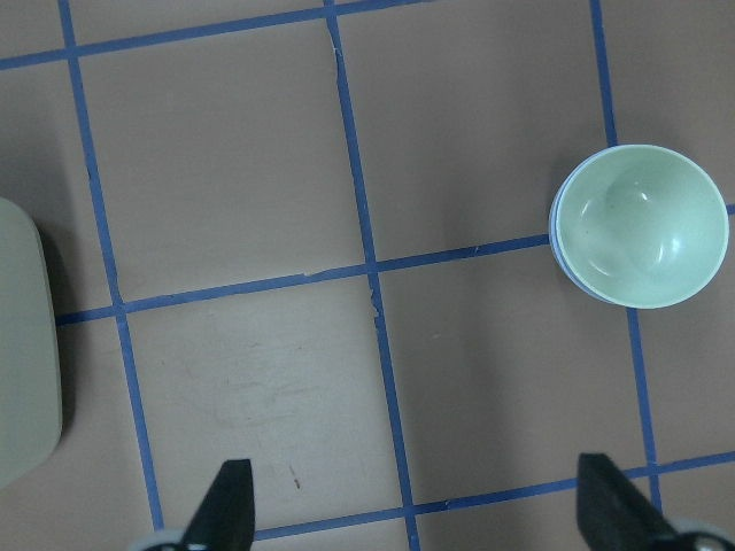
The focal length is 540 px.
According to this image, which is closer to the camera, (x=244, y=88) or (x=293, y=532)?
(x=244, y=88)

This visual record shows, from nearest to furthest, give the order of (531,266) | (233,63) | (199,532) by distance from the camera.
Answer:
(199,532) → (233,63) → (531,266)

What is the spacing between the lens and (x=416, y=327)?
50.8 cm

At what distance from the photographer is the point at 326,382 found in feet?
1.678

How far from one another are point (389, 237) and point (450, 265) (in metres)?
0.063

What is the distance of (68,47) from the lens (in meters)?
0.470

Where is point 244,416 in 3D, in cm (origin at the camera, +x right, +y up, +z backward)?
(-12.7, -13.6, -51.4)

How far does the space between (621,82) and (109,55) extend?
1.496 feet

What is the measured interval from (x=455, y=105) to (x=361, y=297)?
19.5 cm

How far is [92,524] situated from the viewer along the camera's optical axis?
52.9cm

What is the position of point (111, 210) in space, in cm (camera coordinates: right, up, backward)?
(-24.1, 5.8, -48.9)

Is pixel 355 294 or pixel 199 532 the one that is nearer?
pixel 199 532

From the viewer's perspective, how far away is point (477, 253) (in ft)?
1.645

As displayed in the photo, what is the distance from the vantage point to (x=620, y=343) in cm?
51.6

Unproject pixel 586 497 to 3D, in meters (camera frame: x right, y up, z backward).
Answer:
(0.052, -0.056, -0.133)

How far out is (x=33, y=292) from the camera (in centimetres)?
45.4

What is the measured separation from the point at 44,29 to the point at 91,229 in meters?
0.177

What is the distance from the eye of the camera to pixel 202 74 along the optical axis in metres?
0.475

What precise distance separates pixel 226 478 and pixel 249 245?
0.382 meters

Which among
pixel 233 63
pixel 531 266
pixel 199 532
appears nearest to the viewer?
pixel 199 532

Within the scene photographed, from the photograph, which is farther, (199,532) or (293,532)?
(293,532)

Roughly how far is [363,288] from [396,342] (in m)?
0.061

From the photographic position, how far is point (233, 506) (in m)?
0.121
